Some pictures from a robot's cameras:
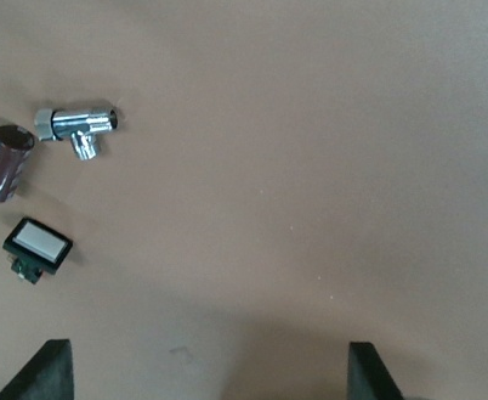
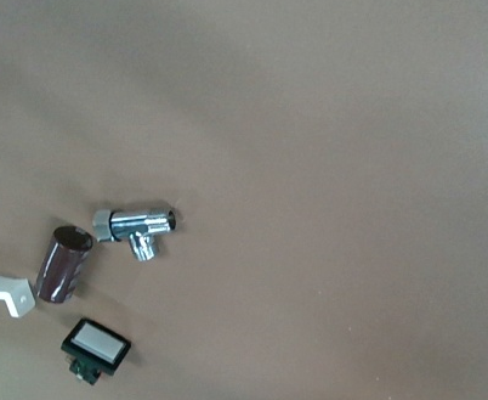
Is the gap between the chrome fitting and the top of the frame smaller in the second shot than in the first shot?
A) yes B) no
B)
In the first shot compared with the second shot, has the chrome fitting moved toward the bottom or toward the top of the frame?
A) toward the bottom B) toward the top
B)
